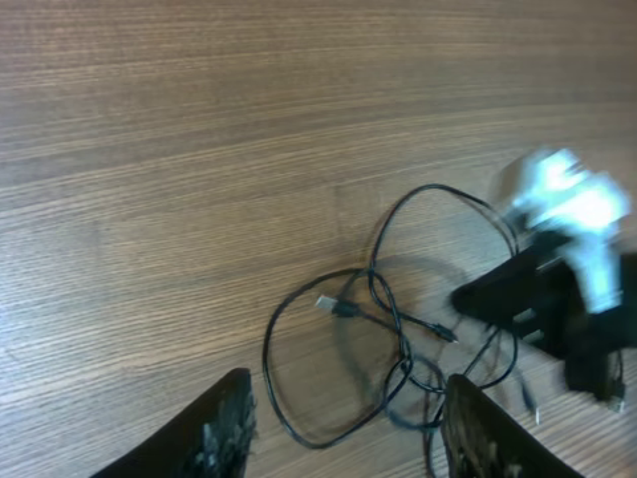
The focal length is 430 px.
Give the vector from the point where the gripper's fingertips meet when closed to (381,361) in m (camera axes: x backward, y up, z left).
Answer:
(-0.236, -0.061, -0.043)

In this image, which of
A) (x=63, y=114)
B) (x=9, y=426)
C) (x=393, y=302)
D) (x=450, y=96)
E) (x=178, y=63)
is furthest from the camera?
(x=450, y=96)

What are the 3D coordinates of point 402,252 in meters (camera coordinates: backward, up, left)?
(-0.348, -0.011, -0.069)

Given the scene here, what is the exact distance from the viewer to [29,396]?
26.0 cm

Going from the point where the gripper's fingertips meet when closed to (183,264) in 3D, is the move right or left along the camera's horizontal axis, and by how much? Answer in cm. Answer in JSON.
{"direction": "left", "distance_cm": 9.6}

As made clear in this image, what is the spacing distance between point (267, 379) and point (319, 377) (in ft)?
0.125

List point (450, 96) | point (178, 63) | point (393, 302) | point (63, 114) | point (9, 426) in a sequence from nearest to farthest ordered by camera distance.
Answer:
point (9, 426), point (63, 114), point (178, 63), point (393, 302), point (450, 96)

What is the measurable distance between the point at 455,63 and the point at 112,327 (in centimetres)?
35.3

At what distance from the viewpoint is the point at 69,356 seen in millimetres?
269

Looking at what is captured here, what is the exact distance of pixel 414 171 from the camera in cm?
36.0

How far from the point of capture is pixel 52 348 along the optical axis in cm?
26.6

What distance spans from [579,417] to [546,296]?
0.763 feet

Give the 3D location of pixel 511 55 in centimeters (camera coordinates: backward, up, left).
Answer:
(-41.3, 18.3, -19.3)

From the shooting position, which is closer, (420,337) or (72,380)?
(72,380)

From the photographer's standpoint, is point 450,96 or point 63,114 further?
point 450,96

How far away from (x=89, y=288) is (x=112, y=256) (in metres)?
0.023

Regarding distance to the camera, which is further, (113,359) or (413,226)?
(413,226)

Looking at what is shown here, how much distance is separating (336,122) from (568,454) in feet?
1.209

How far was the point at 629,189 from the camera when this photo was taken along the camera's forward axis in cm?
44.8

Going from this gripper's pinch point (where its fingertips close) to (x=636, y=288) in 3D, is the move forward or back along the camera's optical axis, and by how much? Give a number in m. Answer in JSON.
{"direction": "forward", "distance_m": 0.113}

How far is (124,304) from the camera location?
28.1 centimetres

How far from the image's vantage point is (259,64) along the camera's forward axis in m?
0.328

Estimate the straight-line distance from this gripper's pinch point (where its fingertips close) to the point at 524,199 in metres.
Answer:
0.151

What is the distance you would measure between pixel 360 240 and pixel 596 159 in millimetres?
295

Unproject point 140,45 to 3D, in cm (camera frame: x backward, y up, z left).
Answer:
(-30.2, 13.1, 12.1)

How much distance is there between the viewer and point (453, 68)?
1.268 ft

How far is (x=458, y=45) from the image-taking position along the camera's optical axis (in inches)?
15.43
